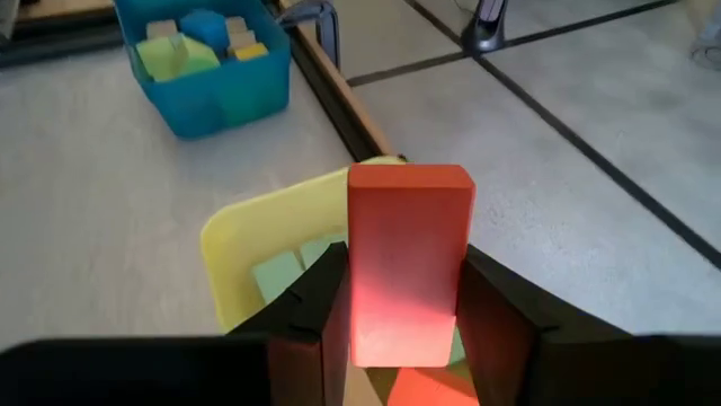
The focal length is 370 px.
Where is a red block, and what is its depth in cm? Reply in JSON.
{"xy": [409, 199], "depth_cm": 8.2}
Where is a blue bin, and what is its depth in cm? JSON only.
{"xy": [227, 96], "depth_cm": 31.3}
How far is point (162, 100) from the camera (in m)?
0.291
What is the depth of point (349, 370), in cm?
19.8
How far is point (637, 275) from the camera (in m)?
1.176
